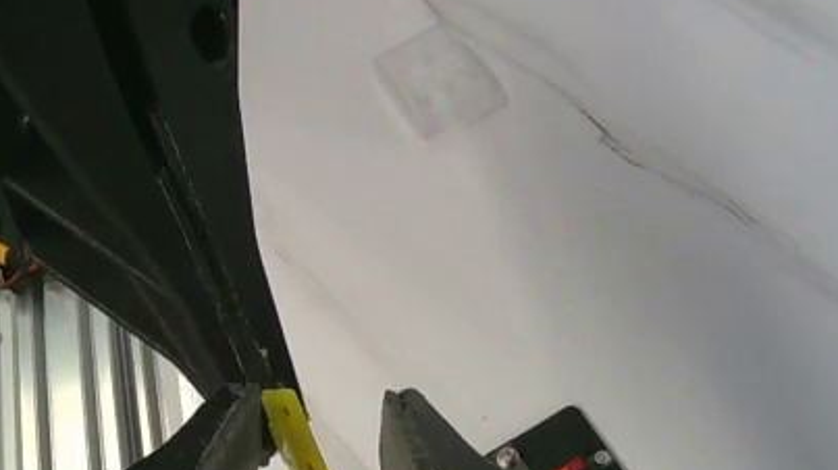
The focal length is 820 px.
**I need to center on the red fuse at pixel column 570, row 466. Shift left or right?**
right

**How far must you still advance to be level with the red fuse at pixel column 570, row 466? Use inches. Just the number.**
3.9

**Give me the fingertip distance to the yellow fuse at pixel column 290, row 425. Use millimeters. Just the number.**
7

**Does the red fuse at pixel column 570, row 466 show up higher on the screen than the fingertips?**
no

